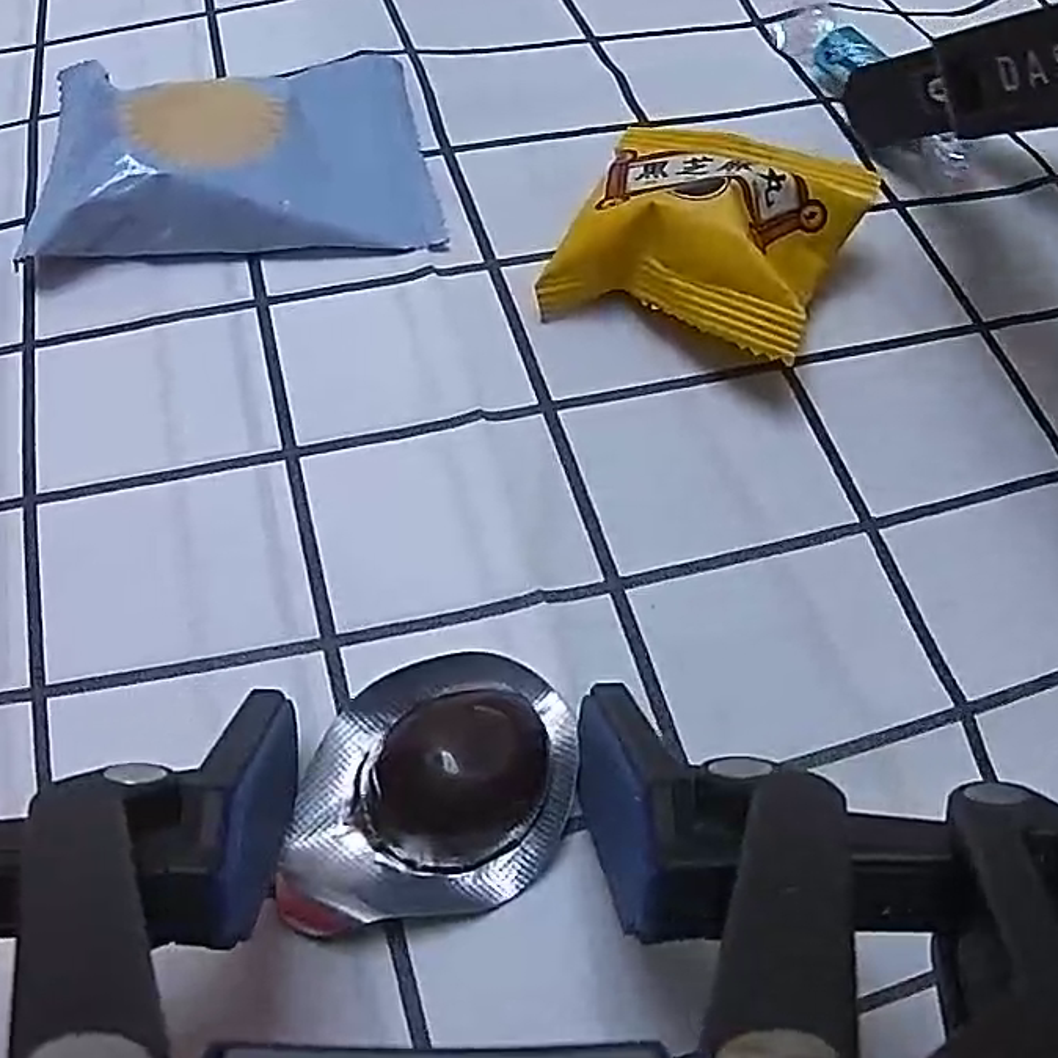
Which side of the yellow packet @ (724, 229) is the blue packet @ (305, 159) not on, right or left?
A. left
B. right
B.
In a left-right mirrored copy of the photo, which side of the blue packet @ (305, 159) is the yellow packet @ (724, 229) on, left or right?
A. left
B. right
A.
